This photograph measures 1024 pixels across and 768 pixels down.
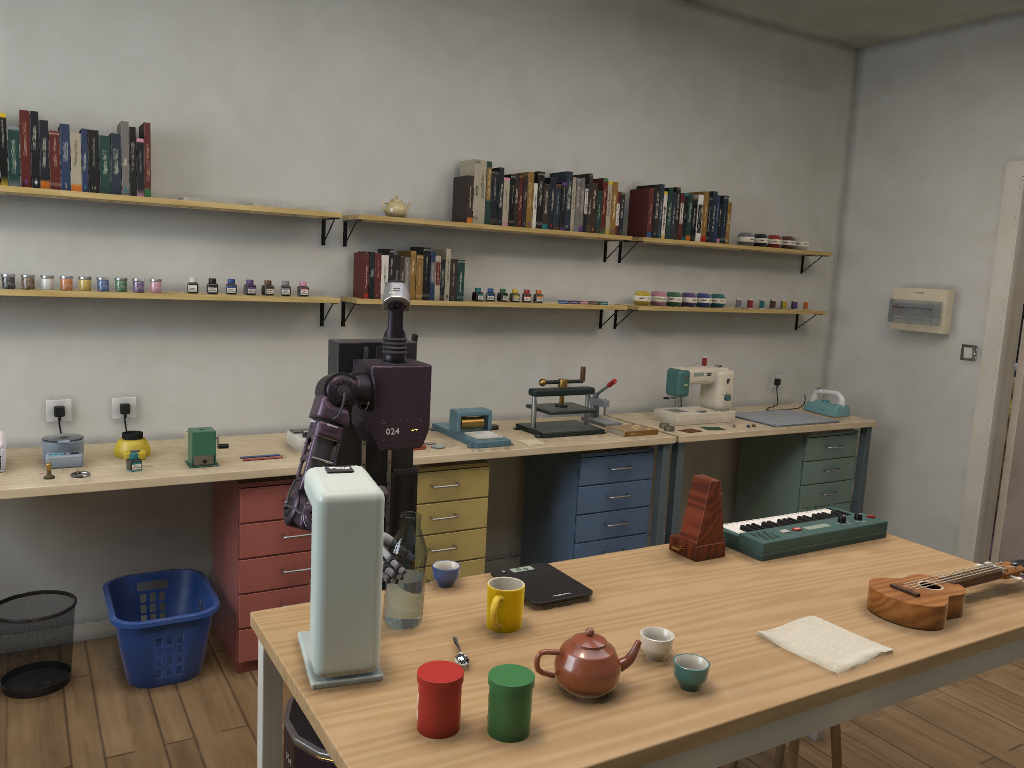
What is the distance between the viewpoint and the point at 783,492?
4.559 metres

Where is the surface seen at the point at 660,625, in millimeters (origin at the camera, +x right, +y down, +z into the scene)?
(325, 529, 1816)

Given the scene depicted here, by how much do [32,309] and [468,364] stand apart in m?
1.792

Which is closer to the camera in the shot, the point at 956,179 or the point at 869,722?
the point at 869,722

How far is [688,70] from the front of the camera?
14.197 feet

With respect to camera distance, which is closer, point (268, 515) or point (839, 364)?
point (268, 515)

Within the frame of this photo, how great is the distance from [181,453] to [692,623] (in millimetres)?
2041

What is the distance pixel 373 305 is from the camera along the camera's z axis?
11.928 ft

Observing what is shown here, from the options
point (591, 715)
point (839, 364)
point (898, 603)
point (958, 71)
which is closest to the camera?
point (591, 715)

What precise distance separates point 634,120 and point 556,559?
87.24 inches

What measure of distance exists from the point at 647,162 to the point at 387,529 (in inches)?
105.15

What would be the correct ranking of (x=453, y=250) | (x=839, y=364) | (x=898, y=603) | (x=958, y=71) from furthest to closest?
(x=839, y=364)
(x=958, y=71)
(x=453, y=250)
(x=898, y=603)

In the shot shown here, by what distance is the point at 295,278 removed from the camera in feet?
11.303

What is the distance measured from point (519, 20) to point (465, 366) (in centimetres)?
160.4

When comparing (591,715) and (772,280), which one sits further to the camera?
(772,280)

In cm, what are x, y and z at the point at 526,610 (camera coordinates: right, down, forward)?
(3.2, 50.8, 185.9)

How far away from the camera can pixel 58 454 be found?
2764 mm

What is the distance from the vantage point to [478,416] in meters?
3.613

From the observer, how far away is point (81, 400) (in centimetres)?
310.5

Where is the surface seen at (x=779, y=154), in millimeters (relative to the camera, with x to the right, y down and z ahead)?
(1531, -1313, 4747)

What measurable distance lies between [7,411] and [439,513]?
162.1 cm

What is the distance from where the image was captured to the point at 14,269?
293.6cm

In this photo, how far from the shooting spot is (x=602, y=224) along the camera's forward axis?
13.049 ft
